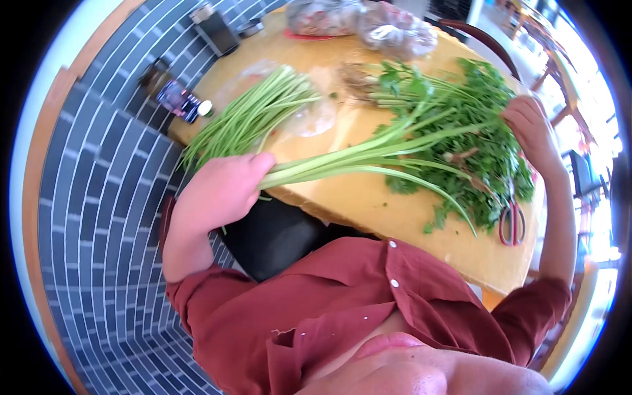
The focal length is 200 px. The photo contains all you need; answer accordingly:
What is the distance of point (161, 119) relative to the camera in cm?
53.3

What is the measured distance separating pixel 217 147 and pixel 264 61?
0.253 meters

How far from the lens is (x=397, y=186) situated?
35.7 centimetres

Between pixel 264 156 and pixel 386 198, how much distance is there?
0.242 meters

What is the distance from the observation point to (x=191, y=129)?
1.672 ft

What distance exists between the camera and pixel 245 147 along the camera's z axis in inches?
16.65

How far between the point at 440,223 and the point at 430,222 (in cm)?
2.2

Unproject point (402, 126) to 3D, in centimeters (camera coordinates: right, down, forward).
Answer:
(10.3, -9.1, 22.0)

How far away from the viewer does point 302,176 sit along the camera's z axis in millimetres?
230

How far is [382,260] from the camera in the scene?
0.265 m

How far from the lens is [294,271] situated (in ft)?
0.788

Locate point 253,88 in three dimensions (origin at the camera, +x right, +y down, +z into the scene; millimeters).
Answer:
(-142, -247, 378)

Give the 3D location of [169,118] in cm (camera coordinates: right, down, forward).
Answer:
(-55.1, -30.8, 55.4)

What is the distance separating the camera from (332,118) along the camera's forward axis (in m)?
0.409

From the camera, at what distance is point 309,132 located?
36.8 cm

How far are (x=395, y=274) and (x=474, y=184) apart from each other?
9.05 inches
